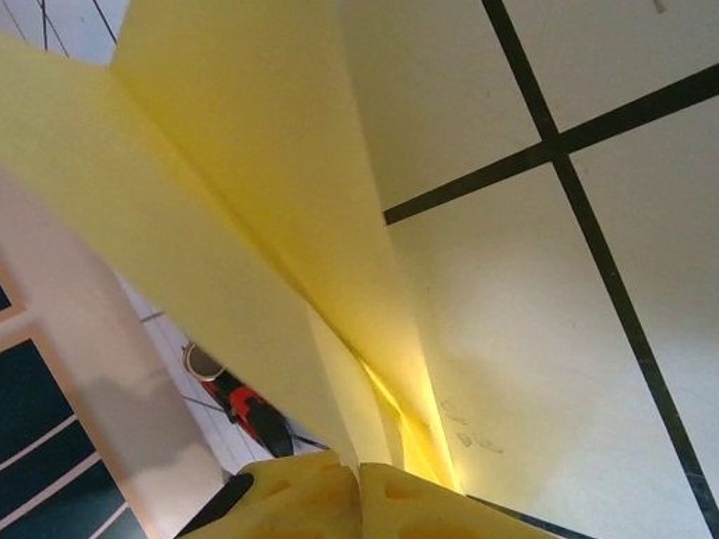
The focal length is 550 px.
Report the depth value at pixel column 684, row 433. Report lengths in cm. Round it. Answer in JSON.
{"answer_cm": 11}
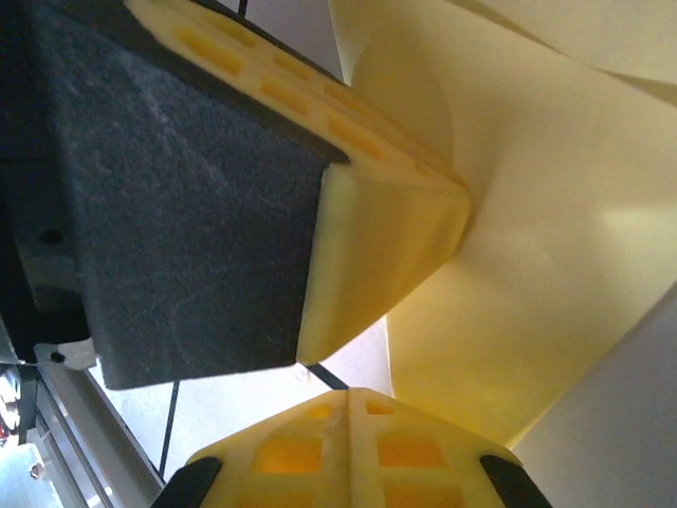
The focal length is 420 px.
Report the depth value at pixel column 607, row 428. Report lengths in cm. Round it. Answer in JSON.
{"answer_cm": 7}
